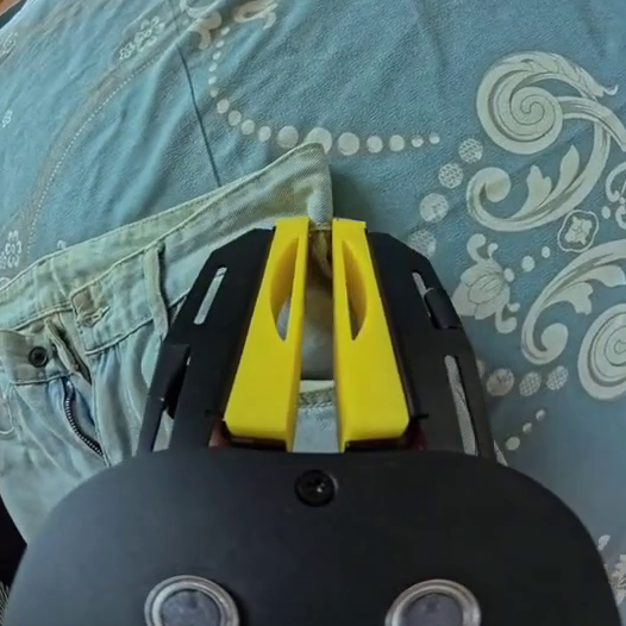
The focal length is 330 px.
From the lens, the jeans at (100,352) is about 9.0 inches away.
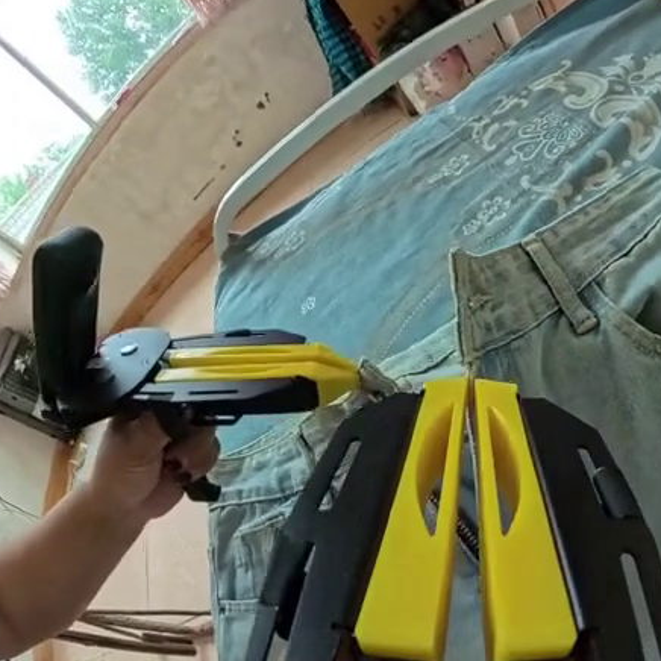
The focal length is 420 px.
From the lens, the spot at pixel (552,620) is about 1.9 inches away.
